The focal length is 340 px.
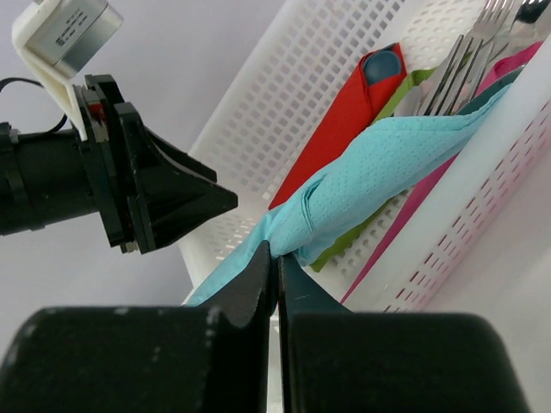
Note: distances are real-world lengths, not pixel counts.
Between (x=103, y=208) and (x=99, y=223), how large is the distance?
0.766ft

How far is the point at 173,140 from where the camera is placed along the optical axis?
0.40 meters

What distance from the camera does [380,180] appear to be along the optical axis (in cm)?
11.7

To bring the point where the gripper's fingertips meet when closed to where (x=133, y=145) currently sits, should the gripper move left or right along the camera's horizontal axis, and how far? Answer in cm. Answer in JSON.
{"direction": "left", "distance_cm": 8.0}

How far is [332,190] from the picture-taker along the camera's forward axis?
0.397 feet

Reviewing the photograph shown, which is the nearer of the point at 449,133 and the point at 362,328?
the point at 362,328

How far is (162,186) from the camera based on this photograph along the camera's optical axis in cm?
23.4

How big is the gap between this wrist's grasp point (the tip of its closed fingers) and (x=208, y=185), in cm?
12.1

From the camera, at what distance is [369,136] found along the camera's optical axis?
0.12 meters

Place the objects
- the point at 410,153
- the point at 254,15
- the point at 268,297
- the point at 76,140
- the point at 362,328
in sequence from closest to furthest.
1. the point at 362,328
2. the point at 268,297
3. the point at 410,153
4. the point at 76,140
5. the point at 254,15

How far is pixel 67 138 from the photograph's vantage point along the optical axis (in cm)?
20.5

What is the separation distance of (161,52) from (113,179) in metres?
0.20

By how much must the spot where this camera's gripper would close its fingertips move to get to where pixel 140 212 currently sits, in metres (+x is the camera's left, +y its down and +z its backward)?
(0.081, -0.011, -0.072)

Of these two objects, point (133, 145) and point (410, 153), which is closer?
point (410, 153)

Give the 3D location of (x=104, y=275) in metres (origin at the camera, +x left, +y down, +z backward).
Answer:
(0.219, 0.099, -0.458)

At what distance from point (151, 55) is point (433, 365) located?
389 millimetres

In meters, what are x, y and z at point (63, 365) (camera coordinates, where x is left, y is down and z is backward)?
(0.020, 0.016, -0.033)

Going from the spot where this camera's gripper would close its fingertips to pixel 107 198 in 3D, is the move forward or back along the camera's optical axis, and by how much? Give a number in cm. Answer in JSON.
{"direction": "forward", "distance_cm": 6.1}

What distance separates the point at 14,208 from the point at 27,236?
241 mm

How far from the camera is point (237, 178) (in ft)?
1.33

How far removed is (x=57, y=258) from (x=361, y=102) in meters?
0.40

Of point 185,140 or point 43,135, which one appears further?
point 185,140

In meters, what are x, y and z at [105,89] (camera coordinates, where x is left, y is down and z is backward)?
(0.110, -0.077, -0.232)

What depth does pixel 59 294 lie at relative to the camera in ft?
1.47

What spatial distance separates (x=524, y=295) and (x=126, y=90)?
1.253ft

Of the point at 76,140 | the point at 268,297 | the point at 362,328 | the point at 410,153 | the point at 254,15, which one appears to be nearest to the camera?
the point at 362,328

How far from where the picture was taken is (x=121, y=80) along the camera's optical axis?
356 mm
